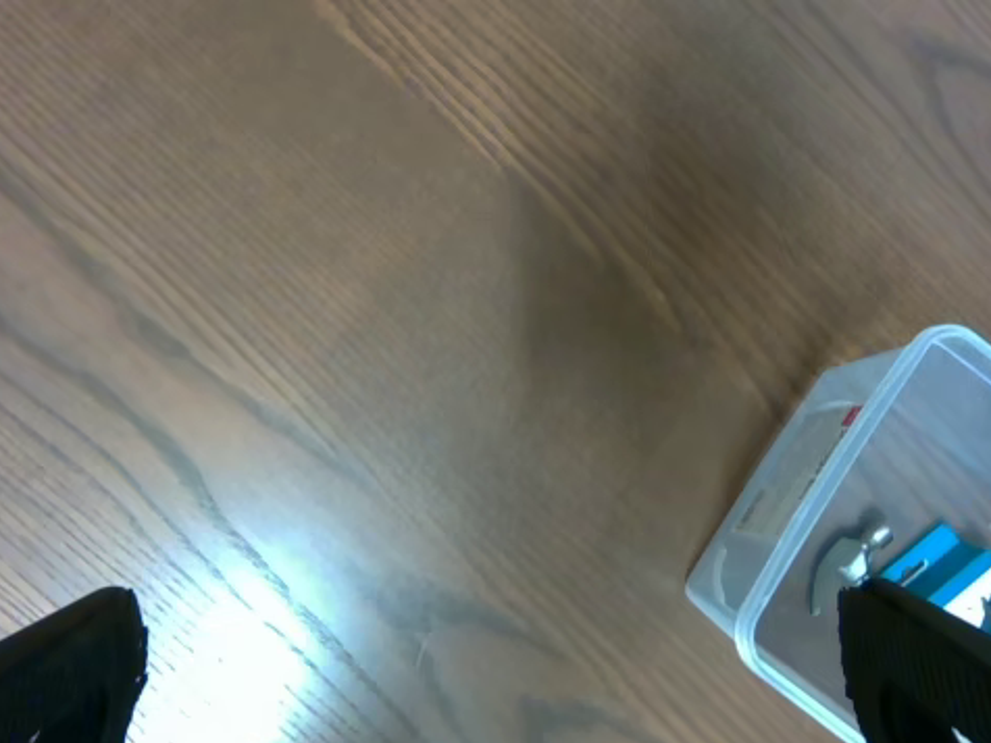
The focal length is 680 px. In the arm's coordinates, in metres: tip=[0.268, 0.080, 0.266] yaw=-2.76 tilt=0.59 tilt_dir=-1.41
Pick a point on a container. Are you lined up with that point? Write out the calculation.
Container: at (929, 436)
Going straight down, the gripper lands at: (438, 494)
Offset right in the picture ≈ 0.294 m
Offset up in the picture ≈ 0.035 m
Picture right, in the arm's axes = (cos(yaw), sin(yaw)) = (cos(-2.76), sin(-2.76)) = (-0.928, -0.372)
Picture up, in the arm's axes = (-sin(yaw), cos(yaw)) = (0.372, -0.928)
Move = offset right * picture right + offset up * picture up = 0.294 * (-0.928, -0.372) + 0.035 * (0.372, -0.928) = (-0.260, -0.142) m
Goal = tip + move = (0.268, 0.080) + (-0.260, -0.142) = (0.008, -0.062) m
Length of the move = sqrt((-0.260)^2 + (-0.142)^2) = 0.296 m
Lined up (within 0.02 m)? 0.296 >= 0.02, so no
